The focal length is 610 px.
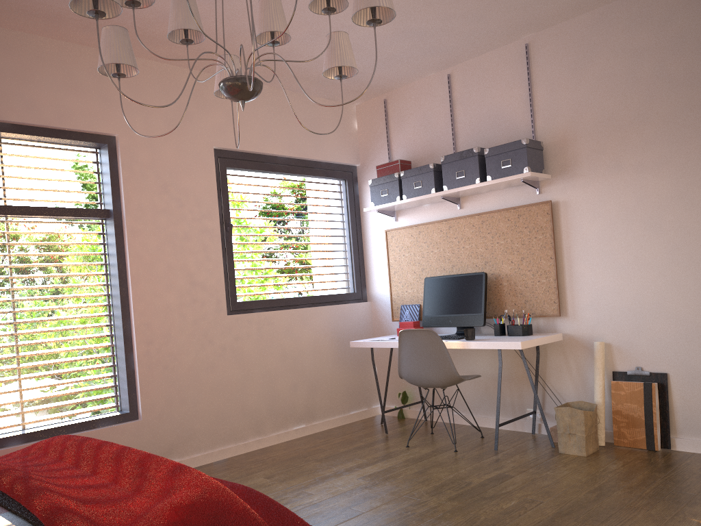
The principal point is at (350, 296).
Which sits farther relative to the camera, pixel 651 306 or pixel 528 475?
pixel 651 306

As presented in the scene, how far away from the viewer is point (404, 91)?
207 inches

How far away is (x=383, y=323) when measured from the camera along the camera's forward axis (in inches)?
221

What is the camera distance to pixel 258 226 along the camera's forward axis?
495 cm

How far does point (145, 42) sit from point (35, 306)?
1861 millimetres

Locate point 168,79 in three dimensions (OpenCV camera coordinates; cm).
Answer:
(-131, -157, 438)

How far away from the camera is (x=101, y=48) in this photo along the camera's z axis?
2440 millimetres

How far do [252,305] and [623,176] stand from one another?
2848 mm

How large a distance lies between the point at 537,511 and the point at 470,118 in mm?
3047

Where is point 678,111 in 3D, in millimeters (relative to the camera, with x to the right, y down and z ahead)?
(2013, -1130, 3717)

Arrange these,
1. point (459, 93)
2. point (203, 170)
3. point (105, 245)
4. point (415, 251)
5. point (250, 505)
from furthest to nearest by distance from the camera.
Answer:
point (415, 251), point (459, 93), point (203, 170), point (105, 245), point (250, 505)

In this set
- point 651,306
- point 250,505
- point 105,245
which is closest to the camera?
point 250,505

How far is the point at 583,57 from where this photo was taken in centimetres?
412

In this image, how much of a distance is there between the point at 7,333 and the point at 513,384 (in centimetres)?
352

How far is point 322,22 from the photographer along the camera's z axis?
391 centimetres

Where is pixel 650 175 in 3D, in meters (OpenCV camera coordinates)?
(1.91, -0.77, 3.86)

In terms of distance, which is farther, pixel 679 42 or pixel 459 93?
pixel 459 93

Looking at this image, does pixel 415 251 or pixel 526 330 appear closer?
pixel 526 330

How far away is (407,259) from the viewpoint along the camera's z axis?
5.29 metres

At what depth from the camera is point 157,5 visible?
3527mm

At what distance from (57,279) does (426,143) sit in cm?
305

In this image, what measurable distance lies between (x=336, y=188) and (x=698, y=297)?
310cm

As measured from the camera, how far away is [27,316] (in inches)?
150
